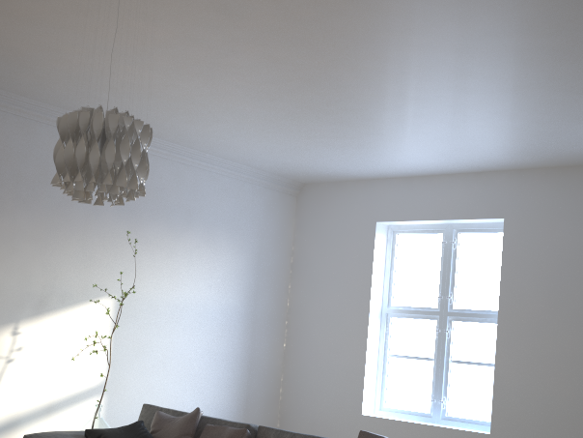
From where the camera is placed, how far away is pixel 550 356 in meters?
6.56

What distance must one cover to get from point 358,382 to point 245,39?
4.02m

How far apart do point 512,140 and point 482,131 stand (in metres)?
0.32

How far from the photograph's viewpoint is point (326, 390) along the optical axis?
776 cm

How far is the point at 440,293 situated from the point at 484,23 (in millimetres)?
3797

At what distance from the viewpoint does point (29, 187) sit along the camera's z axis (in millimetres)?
5962

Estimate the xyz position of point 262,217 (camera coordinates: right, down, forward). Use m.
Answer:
(-0.27, -0.02, 7.93)

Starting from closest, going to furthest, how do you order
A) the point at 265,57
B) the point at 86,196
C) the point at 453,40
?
the point at 86,196 < the point at 453,40 < the point at 265,57

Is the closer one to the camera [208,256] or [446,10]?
[446,10]

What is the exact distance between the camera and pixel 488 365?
710cm

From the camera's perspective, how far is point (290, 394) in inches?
315

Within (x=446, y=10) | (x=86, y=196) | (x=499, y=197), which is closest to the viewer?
(x=86, y=196)

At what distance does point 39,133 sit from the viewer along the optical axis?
238 inches

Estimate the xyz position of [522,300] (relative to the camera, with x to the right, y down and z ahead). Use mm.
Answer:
(1796, 636, 6768)

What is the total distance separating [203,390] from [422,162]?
2.64 metres

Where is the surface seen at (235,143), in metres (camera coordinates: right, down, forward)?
(-0.45, -0.59, 6.79)

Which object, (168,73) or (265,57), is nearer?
(265,57)

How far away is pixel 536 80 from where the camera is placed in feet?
15.6

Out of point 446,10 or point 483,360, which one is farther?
point 483,360

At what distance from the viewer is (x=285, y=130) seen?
624 centimetres

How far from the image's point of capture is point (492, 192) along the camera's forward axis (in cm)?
708

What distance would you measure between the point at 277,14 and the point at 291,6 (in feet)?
0.41

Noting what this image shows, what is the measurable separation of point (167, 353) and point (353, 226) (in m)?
2.10
